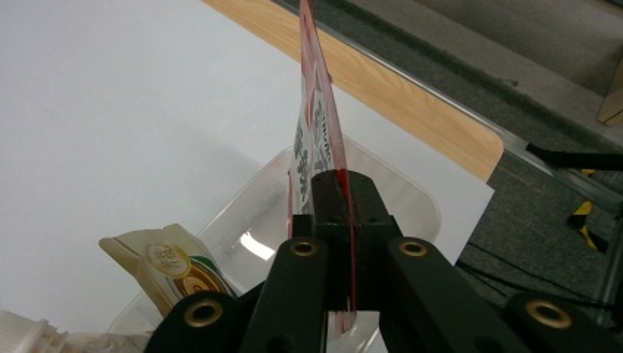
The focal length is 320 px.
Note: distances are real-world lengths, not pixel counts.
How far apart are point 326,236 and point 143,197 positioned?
290mm

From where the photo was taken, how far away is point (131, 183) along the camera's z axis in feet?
1.056

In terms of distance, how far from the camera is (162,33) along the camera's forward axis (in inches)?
16.45

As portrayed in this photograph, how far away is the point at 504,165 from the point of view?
45.09 inches

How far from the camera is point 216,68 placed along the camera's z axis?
1.299ft

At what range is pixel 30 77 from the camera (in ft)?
1.224

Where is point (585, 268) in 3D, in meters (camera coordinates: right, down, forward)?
(0.869, 0.292, 1.003)

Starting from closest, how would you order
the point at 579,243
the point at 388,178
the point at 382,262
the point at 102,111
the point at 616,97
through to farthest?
the point at 382,262, the point at 388,178, the point at 102,111, the point at 579,243, the point at 616,97

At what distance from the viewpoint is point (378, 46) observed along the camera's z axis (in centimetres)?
130.5

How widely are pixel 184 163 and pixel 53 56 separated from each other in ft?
0.765

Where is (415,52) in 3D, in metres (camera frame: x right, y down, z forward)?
(0.426, -0.507, 1.302)

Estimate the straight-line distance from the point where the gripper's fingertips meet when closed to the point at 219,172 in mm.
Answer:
243

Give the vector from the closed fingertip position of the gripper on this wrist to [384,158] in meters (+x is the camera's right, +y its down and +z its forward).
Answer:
(0.072, -0.026, 0.240)

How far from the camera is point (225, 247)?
0.299m

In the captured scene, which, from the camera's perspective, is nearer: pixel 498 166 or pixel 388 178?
pixel 388 178

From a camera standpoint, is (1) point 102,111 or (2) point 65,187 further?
(1) point 102,111

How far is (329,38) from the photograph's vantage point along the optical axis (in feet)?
1.504

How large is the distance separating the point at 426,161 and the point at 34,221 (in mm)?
398

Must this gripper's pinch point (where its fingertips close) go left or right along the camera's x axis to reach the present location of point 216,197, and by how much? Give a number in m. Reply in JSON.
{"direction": "left", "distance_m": 0.103}

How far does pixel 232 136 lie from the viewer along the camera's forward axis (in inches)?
13.91

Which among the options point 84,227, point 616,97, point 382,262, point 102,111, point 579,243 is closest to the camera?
point 382,262

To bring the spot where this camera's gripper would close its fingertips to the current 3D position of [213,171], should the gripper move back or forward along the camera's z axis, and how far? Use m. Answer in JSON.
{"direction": "forward", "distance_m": 0.221}

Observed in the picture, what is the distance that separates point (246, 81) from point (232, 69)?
1.02 inches

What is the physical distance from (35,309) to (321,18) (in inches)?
54.17

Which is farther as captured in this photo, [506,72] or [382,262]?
[506,72]

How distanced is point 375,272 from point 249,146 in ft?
0.946

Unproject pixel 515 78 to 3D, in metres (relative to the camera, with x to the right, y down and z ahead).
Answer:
(0.818, -0.390, 1.271)
